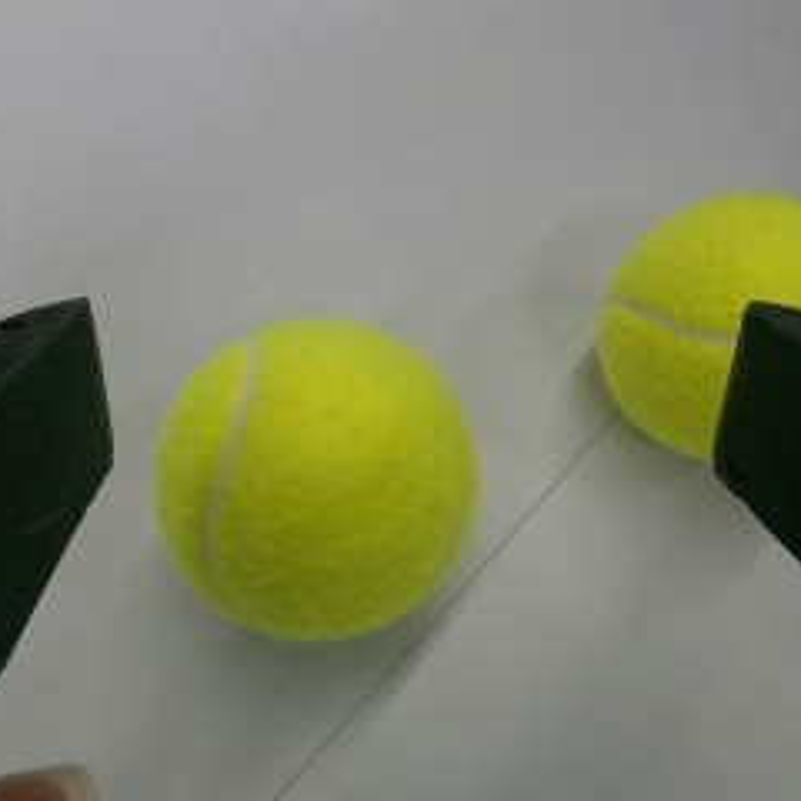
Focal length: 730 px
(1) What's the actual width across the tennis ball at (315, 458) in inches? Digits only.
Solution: 2.4
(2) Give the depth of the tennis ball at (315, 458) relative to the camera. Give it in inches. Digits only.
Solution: 4.9
